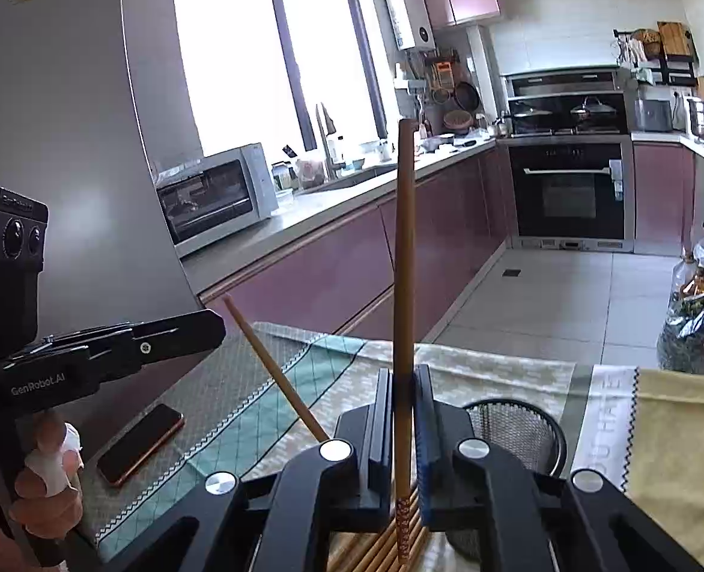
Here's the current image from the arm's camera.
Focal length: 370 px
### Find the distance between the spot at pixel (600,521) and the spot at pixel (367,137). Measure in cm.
256.8 cm or so.

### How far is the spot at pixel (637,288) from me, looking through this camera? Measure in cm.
Depth: 157.0 cm.

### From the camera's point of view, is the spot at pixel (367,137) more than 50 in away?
yes

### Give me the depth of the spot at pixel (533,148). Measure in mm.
2039 mm.

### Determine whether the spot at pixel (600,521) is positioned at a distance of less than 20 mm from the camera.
no

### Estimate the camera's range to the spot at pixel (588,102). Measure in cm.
That's 183.6 cm.

